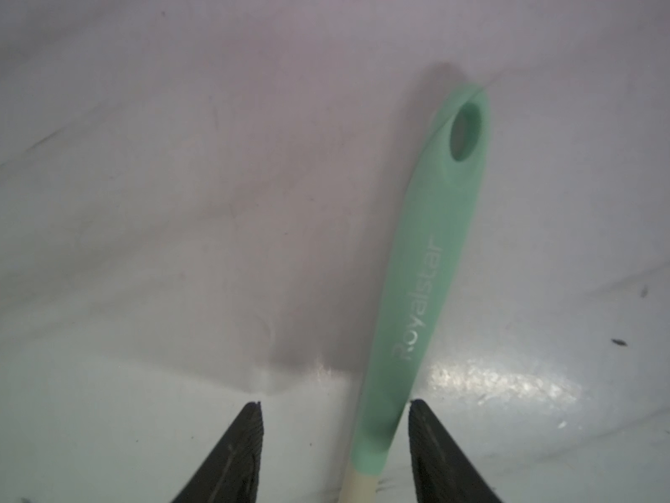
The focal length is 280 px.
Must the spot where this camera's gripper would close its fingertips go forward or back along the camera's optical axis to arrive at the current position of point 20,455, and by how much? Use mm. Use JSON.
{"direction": "forward", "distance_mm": 22}

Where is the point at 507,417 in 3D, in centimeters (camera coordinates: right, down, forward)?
(5.8, 5.2, 9.6)

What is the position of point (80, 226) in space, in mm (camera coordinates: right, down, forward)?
(-81, -8, 88)

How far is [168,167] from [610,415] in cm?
15.7

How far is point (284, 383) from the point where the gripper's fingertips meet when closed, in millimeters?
18

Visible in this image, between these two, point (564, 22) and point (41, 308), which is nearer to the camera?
point (564, 22)

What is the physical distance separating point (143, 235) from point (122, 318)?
0.100ft

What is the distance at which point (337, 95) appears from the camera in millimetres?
73

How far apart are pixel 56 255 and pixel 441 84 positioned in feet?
0.415

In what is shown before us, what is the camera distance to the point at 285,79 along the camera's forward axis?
0.240 ft

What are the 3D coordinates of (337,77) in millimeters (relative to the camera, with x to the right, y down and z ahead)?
(1, -42, 72)

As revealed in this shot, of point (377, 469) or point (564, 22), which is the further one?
point (377, 469)

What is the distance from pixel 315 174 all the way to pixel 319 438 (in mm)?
88

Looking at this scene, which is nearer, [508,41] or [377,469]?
[508,41]

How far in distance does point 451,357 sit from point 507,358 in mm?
17

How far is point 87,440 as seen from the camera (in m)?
0.112

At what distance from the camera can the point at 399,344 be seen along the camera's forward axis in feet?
0.267

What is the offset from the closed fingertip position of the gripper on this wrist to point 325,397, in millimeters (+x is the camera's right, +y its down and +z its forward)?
(-2, -3, 3)

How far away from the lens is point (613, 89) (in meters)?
0.069

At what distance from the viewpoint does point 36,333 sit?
100 millimetres

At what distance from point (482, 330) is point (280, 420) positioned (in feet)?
0.246

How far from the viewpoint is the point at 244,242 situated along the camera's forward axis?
8.5 centimetres

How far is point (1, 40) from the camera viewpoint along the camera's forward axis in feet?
0.247

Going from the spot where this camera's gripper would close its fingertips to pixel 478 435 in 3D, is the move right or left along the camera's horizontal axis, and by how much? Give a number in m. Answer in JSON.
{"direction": "right", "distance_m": 0.051}

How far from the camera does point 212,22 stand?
2.80 inches
